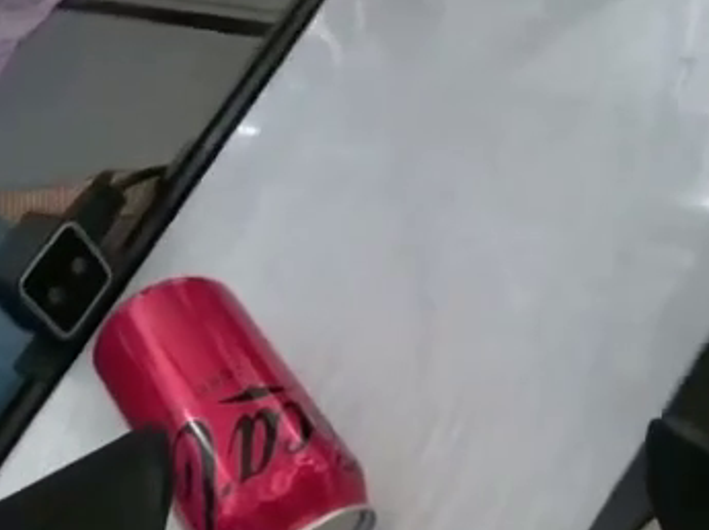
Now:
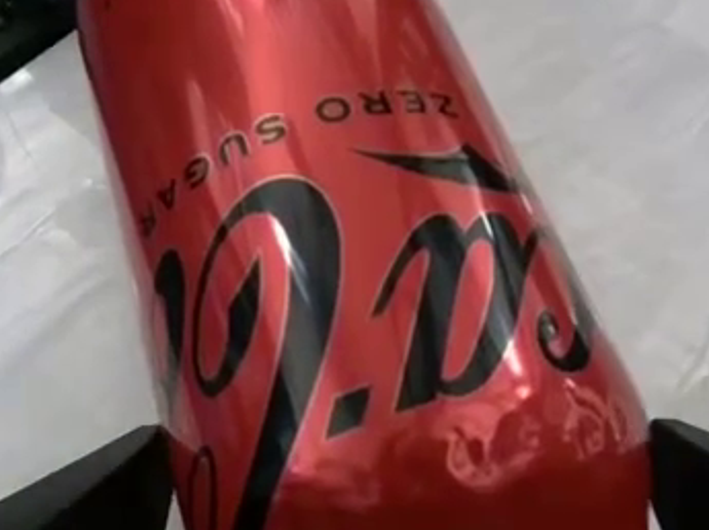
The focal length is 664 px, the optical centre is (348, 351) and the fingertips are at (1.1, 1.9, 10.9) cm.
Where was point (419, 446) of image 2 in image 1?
[251, 492]
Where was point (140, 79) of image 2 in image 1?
[134, 393]
